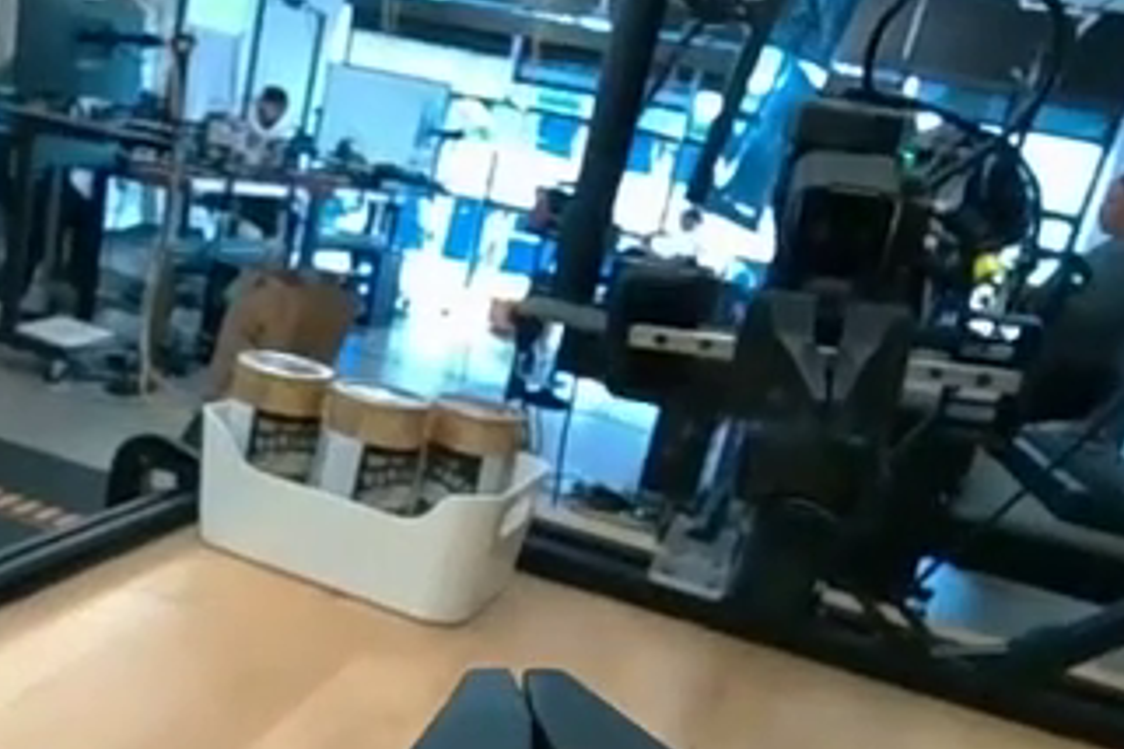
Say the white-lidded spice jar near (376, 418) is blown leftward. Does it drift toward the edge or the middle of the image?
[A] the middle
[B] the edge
[B]
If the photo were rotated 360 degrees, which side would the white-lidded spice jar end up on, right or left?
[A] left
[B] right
[A]
